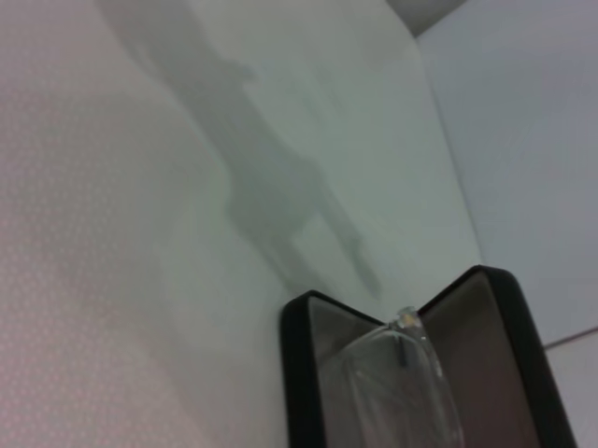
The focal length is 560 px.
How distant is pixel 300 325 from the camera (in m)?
0.233

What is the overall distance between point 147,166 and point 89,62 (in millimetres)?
46

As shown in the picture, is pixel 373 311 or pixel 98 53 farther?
pixel 373 311

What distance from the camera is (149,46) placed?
255 millimetres

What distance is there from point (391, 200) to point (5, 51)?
0.268 meters

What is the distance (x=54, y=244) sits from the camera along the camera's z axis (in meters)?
0.172

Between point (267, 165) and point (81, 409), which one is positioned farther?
point (267, 165)

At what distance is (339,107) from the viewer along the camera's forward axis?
0.396 m

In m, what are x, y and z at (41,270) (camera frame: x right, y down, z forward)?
(-0.076, 0.013, 0.165)

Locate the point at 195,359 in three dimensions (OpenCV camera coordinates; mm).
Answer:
(-38, 46, 197)

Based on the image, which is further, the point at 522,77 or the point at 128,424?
the point at 522,77

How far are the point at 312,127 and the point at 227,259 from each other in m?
0.143

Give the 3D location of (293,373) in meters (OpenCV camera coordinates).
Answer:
(-0.004, 0.058, 0.224)

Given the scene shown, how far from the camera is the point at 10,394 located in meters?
0.143

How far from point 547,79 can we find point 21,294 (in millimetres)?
492

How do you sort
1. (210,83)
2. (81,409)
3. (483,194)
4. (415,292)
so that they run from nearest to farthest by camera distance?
(81,409) < (210,83) < (415,292) < (483,194)

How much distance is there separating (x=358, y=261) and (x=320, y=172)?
57 millimetres

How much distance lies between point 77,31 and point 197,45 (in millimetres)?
76

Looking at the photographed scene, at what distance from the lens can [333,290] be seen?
28.8 centimetres

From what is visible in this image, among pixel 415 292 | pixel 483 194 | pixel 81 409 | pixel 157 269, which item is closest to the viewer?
pixel 81 409

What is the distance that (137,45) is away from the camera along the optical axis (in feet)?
0.818

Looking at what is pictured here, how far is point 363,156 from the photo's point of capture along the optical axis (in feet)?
1.292

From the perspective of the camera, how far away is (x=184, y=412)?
0.184 meters
